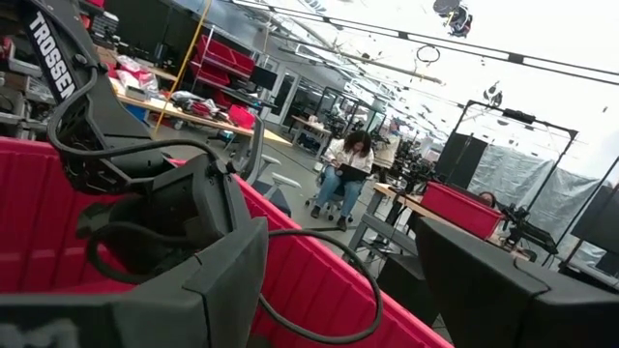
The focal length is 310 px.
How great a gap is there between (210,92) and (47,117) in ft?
8.611

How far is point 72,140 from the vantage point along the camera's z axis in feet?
0.877

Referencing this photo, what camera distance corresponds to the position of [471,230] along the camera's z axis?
230.6 centimetres

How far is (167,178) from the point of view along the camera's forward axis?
0.872 feet

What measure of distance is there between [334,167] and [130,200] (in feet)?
10.576

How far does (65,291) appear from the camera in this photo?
1.308 ft

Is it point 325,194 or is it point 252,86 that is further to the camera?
point 252,86

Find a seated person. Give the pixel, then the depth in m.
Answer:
[357, 149], 3.458 m

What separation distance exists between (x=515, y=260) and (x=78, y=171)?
31.1 cm

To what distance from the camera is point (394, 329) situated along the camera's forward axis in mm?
320

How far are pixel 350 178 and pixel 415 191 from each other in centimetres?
84.7

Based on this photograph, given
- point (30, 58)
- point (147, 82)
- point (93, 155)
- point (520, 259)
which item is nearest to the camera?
point (520, 259)

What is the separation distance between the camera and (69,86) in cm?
28.1

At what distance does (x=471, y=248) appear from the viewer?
0.078 meters

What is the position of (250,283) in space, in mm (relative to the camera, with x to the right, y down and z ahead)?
(-16, 30, 86)

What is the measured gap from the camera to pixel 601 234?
179.8 cm

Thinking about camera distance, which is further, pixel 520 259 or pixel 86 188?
pixel 86 188

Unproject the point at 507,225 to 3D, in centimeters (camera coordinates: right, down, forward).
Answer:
(155.8, 39.9, 246.1)
